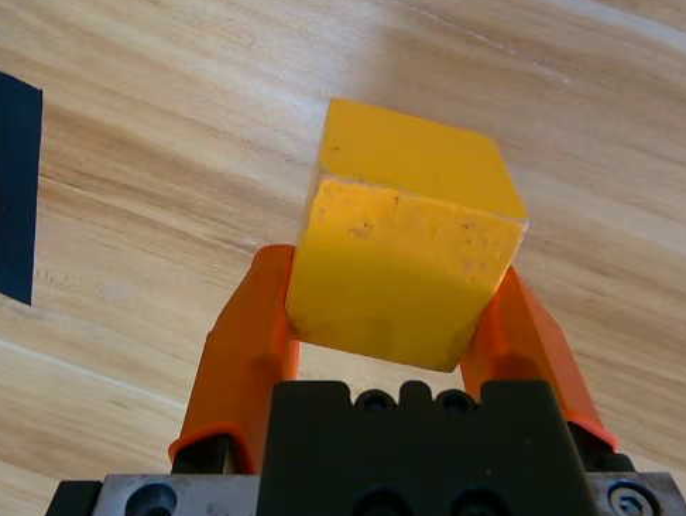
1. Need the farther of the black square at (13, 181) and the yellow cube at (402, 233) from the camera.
black square
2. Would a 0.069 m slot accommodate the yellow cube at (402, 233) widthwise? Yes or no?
yes
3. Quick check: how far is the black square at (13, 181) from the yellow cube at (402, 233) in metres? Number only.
0.181
